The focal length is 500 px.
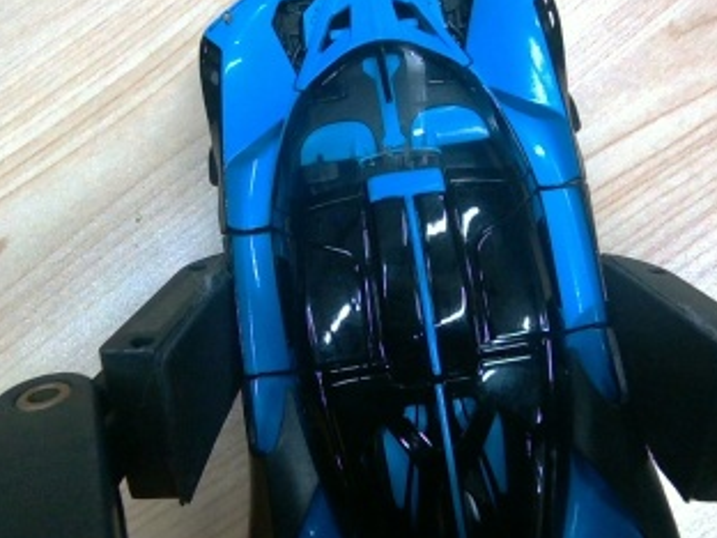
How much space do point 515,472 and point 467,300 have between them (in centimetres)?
2.5

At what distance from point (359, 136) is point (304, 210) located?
0.55 inches

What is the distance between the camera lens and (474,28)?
0.08m

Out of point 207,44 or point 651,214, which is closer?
point 207,44

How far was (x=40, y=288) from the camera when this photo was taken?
0.11 m

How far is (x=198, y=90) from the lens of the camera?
0.12 meters

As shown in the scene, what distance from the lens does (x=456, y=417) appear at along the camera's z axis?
6.9 cm

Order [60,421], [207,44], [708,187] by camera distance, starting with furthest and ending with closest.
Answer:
[708,187] → [207,44] → [60,421]

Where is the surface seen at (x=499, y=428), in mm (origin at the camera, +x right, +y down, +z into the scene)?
(20, 23, 70)

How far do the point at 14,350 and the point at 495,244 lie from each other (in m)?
0.11

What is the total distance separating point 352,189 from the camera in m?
0.07

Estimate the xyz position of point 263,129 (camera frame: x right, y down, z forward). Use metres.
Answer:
(-0.015, -0.022, 0.080)

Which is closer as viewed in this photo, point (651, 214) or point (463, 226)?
point (463, 226)

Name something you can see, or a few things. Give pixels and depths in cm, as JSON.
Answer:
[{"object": "blue toy car", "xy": [407, 258], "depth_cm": 7.0}]

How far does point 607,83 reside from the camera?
0.11 m

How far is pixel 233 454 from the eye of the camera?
10.4cm

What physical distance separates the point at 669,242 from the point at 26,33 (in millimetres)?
159

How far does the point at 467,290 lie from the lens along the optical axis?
0.233ft
